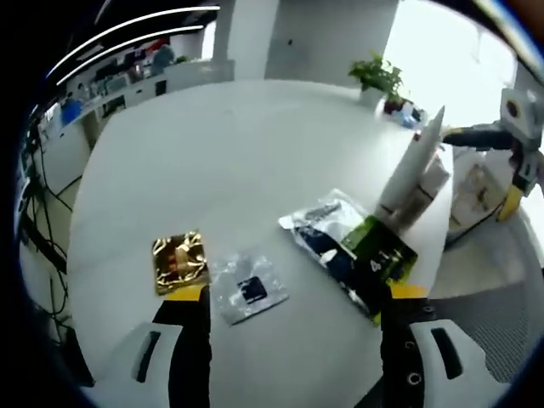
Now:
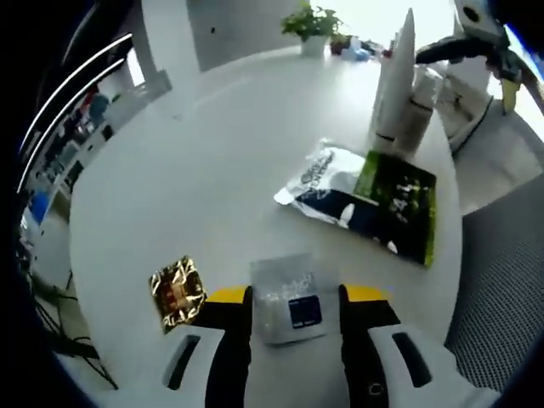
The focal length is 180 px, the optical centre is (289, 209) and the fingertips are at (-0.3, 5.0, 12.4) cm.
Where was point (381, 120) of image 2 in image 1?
[387, 193]
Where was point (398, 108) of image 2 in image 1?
[405, 188]
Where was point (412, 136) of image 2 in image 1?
[409, 215]
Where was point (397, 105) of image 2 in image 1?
[405, 186]
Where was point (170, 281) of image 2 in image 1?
[175, 247]
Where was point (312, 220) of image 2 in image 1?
[301, 250]
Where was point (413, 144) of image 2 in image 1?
[408, 222]
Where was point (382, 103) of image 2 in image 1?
[393, 179]
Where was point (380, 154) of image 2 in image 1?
[377, 220]
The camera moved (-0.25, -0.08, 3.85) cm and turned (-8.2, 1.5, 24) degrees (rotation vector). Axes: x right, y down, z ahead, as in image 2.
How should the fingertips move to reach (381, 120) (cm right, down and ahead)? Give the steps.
Match in image 1: (387, 193)
Lens distortion: too large to triangulate
Estimated depth ≈ 15.5 cm
Right of the camera ≈ 9.7 cm
Down from the camera ≈ -9.4 cm
From the fingertips = (right, down, depth) - fingertips = (9.7, -9.4, 15.5) - (-0.3, 5.0, 12.4) = (10.0, -14.4, 3.1) cm
Would the fingertips close on that exact spot? no
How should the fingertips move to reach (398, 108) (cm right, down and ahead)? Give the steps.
Match in image 1: (405, 188)
Lens distortion: too large to triangulate
Estimated depth ≈ 13.3 cm
Right of the camera ≈ 10.7 cm
Down from the camera ≈ -9.9 cm
From the fingertips = (right, down, depth) - fingertips = (10.7, -9.9, 13.3) - (-0.3, 5.0, 12.4) = (11.0, -14.9, 0.9) cm
Would the fingertips close on that exact spot? no
